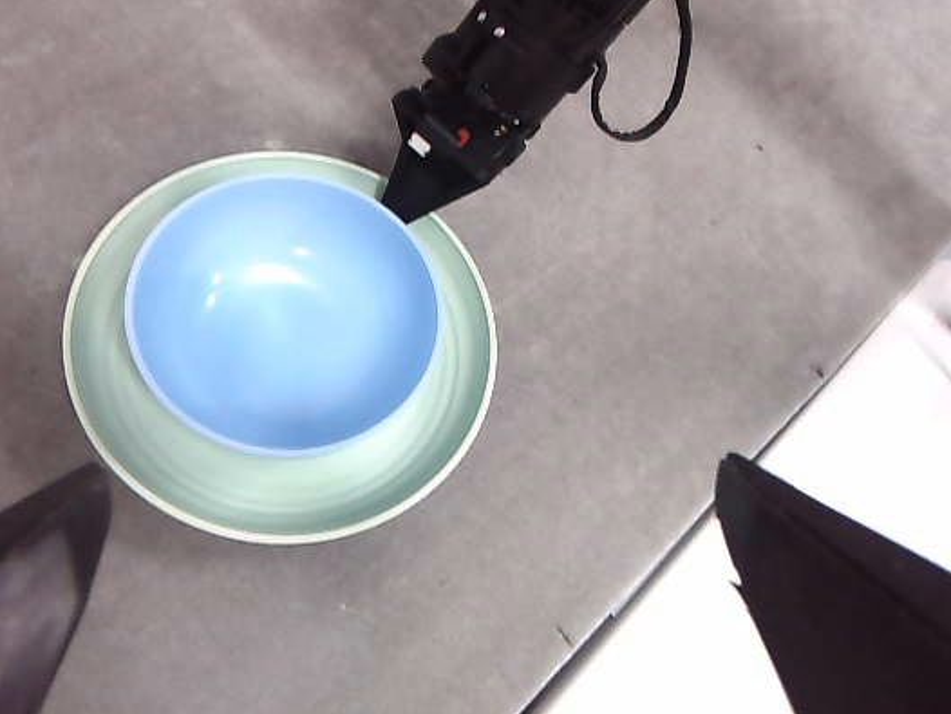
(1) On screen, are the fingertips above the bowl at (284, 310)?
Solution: No.
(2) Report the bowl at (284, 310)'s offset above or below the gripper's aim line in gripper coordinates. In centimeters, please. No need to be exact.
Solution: The gripper should go 8 centimetres down.
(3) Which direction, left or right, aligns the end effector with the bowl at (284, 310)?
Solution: Confirmed: left.
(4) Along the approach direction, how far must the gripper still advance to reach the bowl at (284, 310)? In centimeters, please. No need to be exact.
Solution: Roughly 27 centimetres.
